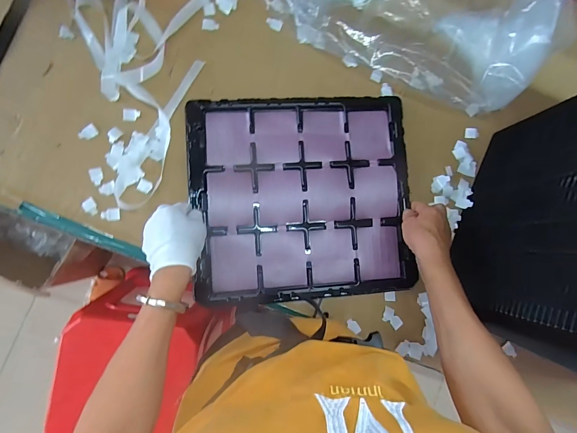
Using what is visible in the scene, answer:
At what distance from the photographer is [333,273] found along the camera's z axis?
0.526 metres

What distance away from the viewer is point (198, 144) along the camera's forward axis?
20.10 inches

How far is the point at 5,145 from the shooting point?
0.483 metres

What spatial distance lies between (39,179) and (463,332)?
2.049ft

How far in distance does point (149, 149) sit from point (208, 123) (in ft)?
0.337

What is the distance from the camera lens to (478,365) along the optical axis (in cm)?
34.2

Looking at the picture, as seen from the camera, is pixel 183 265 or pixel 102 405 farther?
pixel 183 265

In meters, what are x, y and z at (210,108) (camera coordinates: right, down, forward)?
(-0.126, -0.174, 0.512)

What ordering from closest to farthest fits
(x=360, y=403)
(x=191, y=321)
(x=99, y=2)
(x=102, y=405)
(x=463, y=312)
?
(x=360, y=403) → (x=102, y=405) → (x=463, y=312) → (x=99, y=2) → (x=191, y=321)

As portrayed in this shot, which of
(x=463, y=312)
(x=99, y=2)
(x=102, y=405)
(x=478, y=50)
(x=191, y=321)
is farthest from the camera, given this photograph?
(x=191, y=321)

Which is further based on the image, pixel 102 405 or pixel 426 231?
pixel 426 231

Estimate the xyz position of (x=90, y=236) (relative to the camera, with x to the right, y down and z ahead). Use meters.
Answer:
(-0.318, 0.032, 0.509)

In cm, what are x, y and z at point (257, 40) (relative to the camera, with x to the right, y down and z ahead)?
(-5.3, -29.6, 53.3)

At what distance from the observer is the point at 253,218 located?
0.518 meters

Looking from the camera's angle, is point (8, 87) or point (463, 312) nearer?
point (463, 312)

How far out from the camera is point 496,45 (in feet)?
1.775

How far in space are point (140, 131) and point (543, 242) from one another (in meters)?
0.580

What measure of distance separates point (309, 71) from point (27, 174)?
1.560 ft

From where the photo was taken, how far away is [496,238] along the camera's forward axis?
446 millimetres

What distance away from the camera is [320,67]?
54.2 centimetres

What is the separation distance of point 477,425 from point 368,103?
1.505 ft

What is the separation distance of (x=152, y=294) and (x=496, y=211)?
48.2 centimetres

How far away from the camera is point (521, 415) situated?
0.302m
